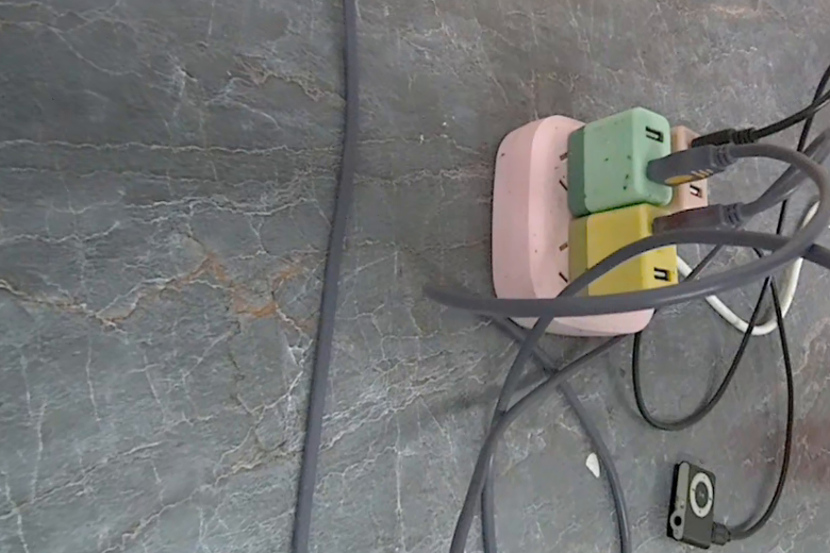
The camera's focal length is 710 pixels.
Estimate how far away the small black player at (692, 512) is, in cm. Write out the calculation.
Real size: about 4.8 cm
Edges: (684, 462), (698, 547)
Apparent size = sqrt((698 - 684)^2 + (547 - 462)^2) = 86 px
Distance = focal length * real size / apparent size = 710 * 4.8 / 86 = 39.6 cm
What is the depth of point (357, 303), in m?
0.292
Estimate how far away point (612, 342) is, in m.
0.396
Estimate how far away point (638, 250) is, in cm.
30.4
